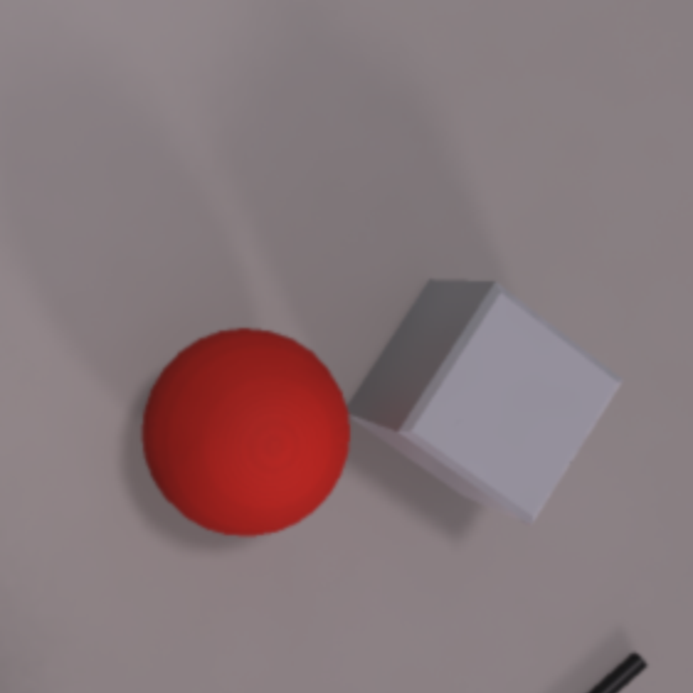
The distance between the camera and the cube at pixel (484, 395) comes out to 20.9 centimetres.
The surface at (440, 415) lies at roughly 20.6 centimetres from the camera.
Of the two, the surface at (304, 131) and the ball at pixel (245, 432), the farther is the surface at (304, 131).
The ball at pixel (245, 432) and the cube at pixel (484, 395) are 4.4 centimetres apart.
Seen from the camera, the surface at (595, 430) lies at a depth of 25.2 centimetres.
